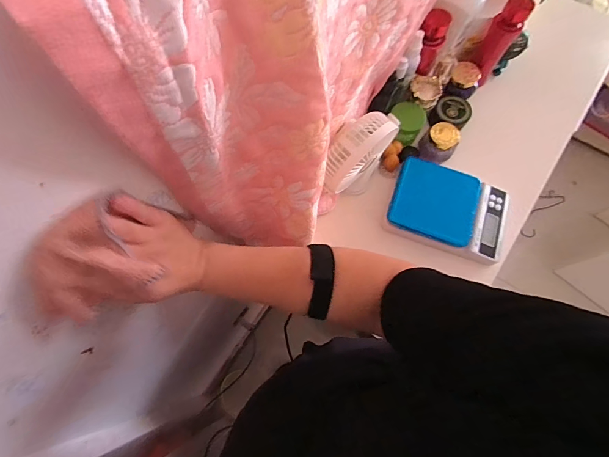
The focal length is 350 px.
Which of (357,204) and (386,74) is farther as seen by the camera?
(357,204)

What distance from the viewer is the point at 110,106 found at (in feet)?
0.591

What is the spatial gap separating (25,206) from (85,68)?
0.111m

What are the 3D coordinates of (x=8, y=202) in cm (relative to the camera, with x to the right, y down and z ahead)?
(-17.8, -1.6, 19.7)

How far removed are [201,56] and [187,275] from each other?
217 mm

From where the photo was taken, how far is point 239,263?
1.199ft

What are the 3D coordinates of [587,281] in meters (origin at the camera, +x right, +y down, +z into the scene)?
(1.010, 0.192, 1.324)

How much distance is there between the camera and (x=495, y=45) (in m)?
0.726

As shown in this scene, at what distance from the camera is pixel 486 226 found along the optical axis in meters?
0.664

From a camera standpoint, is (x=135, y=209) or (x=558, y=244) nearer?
(x=135, y=209)

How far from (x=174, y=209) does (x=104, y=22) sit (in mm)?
229

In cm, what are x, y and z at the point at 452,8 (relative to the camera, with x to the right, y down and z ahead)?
(25.4, -38.0, 62.0)

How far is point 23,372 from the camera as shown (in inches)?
11.50

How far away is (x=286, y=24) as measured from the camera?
0.778 feet

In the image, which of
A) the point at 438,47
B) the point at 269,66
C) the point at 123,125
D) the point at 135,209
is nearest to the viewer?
the point at 123,125

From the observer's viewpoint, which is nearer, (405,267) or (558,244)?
(405,267)

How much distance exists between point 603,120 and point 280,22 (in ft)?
5.661

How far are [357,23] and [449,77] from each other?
39.0 cm

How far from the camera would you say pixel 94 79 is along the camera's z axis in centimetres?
16.0

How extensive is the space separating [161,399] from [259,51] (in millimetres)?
798

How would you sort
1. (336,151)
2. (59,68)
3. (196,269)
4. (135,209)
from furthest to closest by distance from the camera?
(336,151) > (196,269) > (135,209) > (59,68)

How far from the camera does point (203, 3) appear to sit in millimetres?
193

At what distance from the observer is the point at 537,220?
1.462 m
